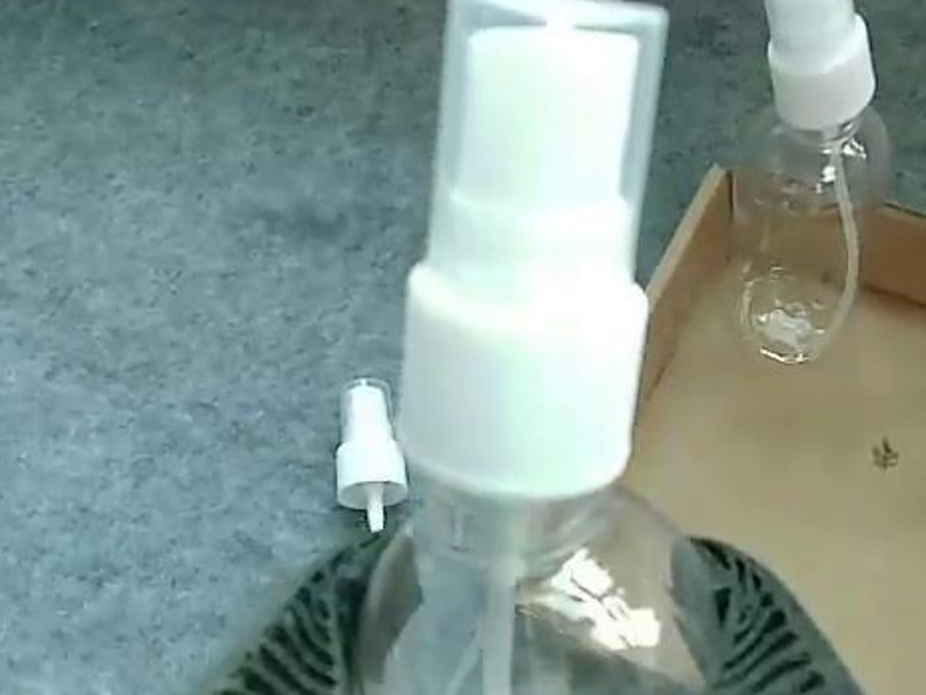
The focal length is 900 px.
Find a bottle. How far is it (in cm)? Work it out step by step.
Position in the image: (811, 178)
Endpoints: (745, 140), (887, 140)
Apparent span = 887 - 745 = 142 px
Actual span: about 3.5 cm
Depth = focal length * actual span / apparent span = 900 * 3.5 / 142 = 22.2 cm
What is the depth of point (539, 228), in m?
0.08
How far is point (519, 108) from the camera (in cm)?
7.8
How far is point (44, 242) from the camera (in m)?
0.37
